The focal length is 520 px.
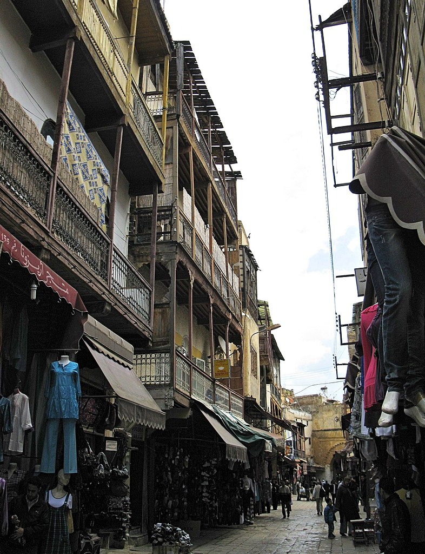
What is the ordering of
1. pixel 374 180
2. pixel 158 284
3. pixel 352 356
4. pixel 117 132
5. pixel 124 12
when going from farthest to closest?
pixel 158 284 > pixel 124 12 > pixel 117 132 > pixel 352 356 > pixel 374 180

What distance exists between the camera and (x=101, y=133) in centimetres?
1251

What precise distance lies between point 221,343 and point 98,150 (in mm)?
11644

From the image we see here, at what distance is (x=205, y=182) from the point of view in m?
19.9

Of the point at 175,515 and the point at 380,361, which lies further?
the point at 175,515

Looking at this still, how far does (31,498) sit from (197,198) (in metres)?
15.7

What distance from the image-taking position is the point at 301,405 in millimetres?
69812

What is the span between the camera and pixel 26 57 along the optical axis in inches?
379

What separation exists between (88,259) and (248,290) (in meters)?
21.0

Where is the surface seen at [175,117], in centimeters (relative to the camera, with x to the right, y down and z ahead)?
(-119, -512, 1662)

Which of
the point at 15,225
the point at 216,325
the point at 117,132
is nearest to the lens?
the point at 15,225

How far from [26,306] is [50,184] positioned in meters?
2.44

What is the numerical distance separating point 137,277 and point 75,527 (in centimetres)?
620

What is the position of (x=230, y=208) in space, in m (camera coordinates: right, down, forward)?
(0.80, -3.12, 23.64)

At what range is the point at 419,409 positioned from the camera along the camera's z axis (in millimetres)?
2719

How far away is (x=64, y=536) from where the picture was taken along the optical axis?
613 centimetres

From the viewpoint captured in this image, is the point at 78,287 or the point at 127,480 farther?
the point at 127,480

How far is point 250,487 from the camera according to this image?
63.8ft

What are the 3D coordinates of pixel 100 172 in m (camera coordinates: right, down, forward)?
(-2.40, -2.24, 11.08)

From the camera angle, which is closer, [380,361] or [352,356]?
[380,361]

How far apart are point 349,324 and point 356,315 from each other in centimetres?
941

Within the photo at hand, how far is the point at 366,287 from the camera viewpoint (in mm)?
4176

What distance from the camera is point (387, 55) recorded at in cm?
780
